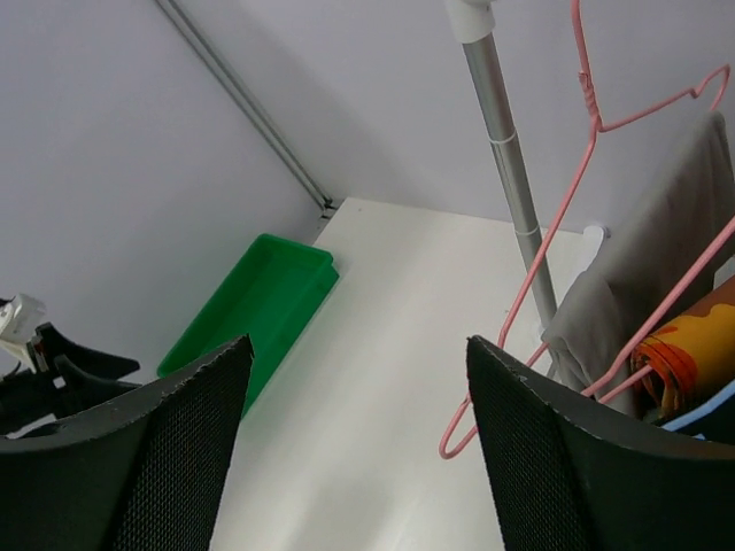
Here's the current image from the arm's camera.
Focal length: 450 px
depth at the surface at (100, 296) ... 813 mm.
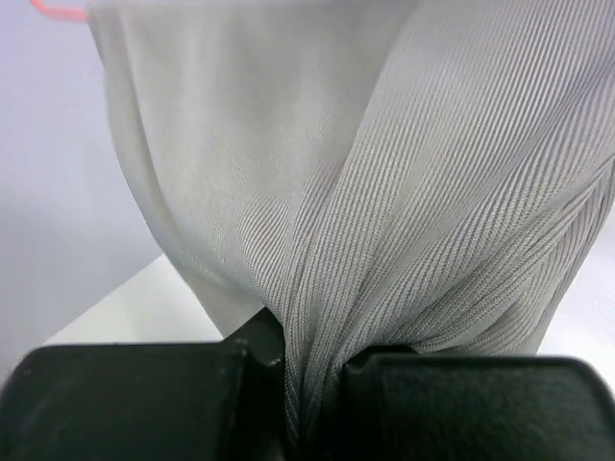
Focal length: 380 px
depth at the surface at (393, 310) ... 72 mm.
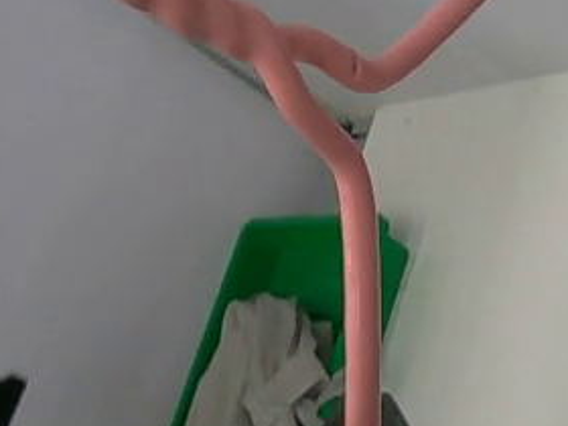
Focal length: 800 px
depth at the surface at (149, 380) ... 909 mm.
